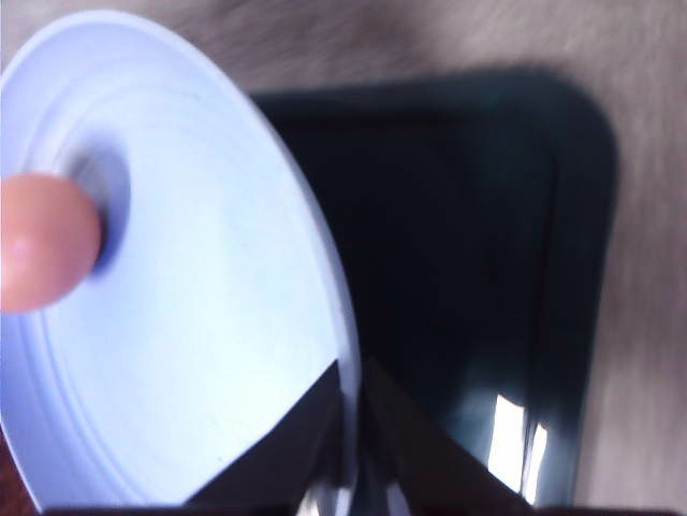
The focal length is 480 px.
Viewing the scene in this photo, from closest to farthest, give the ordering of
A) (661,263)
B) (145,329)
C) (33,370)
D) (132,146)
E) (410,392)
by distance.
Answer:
(661,263), (410,392), (132,146), (145,329), (33,370)

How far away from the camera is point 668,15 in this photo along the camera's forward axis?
103 mm

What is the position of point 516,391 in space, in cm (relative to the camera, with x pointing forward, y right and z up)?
(12.4, 4.2, -3.4)

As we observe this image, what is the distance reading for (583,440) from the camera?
0.388 feet

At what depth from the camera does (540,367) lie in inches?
4.72

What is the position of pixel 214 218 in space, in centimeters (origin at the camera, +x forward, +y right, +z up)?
(15.4, -4.4, 1.2)

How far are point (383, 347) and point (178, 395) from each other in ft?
0.28

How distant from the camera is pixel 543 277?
0.12m

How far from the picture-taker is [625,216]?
11.0 cm

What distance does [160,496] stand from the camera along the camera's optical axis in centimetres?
19.0

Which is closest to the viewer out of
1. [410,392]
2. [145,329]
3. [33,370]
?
[410,392]

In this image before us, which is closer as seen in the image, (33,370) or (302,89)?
(302,89)

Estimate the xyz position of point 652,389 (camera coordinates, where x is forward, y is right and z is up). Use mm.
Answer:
(109, 67, -30)

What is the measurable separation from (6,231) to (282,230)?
10.7 centimetres

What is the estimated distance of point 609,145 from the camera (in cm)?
10.9

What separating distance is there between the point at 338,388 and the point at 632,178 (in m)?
0.08

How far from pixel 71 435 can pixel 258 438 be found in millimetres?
112

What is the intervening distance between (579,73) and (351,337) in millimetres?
80

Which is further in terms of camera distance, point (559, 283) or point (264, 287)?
point (264, 287)

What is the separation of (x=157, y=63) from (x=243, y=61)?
38 mm

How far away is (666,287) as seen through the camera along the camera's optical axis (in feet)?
0.35

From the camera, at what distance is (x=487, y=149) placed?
123 mm

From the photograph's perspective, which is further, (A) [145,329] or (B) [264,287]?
(A) [145,329]
